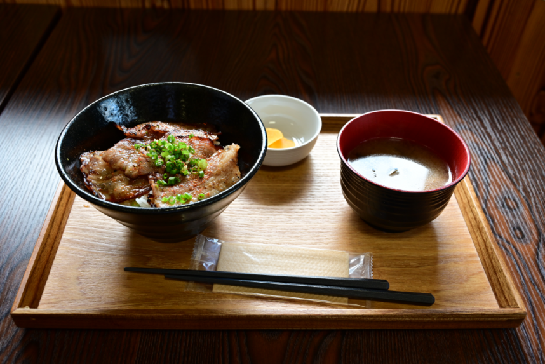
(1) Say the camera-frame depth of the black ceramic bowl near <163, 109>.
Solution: 530mm
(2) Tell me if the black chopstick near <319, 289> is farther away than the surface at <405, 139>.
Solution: No
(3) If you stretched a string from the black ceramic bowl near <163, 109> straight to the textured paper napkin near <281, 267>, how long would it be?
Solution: 191mm
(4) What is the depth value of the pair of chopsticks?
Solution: 456mm
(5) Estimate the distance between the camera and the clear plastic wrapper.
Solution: 474mm
